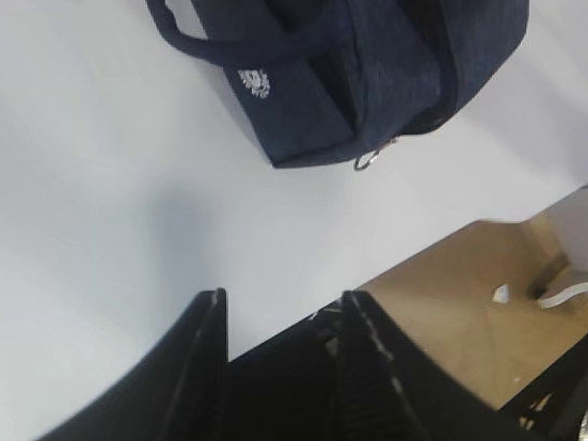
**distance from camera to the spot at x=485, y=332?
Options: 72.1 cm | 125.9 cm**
125.9 cm

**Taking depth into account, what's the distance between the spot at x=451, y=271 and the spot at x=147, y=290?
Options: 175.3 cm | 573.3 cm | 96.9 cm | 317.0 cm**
96.9 cm

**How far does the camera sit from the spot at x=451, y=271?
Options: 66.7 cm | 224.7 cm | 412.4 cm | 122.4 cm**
122.4 cm

